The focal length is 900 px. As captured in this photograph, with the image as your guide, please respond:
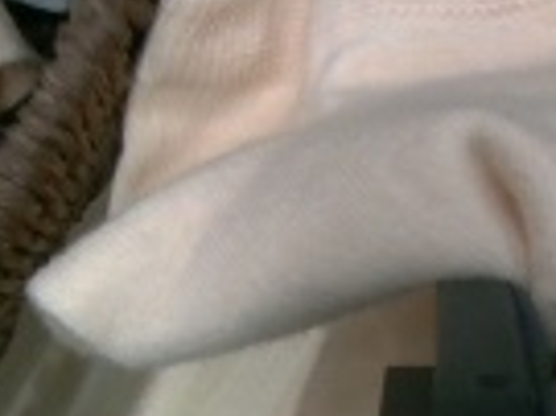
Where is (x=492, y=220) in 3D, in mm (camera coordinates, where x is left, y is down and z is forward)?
(-27, 1, 110)

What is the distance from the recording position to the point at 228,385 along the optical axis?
23.3 centimetres

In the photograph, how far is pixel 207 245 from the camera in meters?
0.120

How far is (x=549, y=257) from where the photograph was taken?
0.352 feet

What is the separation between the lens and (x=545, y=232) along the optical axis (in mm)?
107

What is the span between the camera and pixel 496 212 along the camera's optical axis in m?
0.110

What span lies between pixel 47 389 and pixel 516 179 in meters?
0.157

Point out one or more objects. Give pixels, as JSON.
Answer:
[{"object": "peach sock", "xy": [376, 121]}]

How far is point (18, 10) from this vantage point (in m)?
0.226

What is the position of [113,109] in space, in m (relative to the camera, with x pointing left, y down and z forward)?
(0.023, -0.014, 0.136)

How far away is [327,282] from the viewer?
0.117 m

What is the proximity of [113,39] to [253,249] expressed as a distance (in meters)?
0.034

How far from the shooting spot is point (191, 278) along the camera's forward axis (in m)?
0.121

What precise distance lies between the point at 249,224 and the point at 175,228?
0.034 feet
